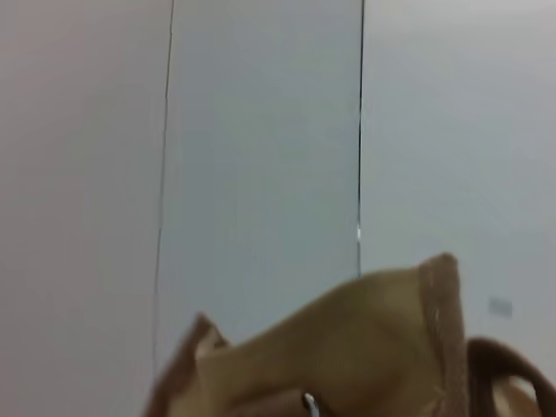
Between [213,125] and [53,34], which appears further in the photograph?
[213,125]

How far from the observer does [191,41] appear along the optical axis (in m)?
0.651

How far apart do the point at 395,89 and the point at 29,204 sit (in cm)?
57.3

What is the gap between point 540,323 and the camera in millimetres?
743

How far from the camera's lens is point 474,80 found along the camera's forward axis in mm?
833

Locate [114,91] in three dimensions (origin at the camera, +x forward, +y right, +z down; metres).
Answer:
(0.565, -0.147, -0.106)

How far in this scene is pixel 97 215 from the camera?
539 mm

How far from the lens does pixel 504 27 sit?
0.820 metres

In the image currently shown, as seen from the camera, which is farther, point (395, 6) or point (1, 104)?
point (395, 6)

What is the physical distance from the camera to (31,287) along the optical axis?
1.583 feet

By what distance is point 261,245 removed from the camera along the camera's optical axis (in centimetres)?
71.9

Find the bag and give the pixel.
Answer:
(362, 377)

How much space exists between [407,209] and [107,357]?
477 millimetres

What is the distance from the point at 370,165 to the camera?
0.902m

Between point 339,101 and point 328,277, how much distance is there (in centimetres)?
24.9

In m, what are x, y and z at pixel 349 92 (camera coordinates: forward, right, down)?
(0.900, 0.102, -0.167)

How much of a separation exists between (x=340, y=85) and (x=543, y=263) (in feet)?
1.168

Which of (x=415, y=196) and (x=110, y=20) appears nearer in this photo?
(x=110, y=20)
